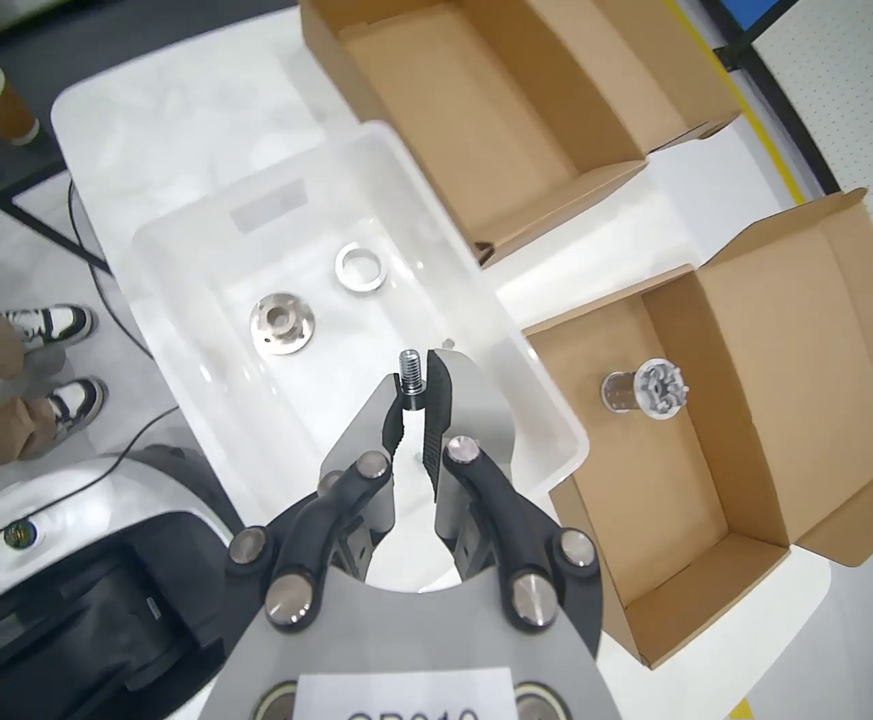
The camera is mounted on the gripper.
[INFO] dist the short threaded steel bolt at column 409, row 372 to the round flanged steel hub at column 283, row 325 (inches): 9
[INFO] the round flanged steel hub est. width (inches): 2
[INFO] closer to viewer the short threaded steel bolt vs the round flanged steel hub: short threaded steel bolt
